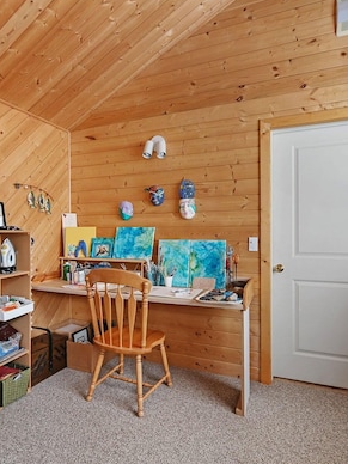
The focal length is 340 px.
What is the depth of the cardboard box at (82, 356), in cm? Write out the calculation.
Endpoints: (82, 343), (82, 372)
Real size: about 24.5 cm
Apparent size = 372 - 343 = 29 px
Distance from the camera = focal length * real size / apparent size = 340 * 24.5 / 29 = 287.2 cm
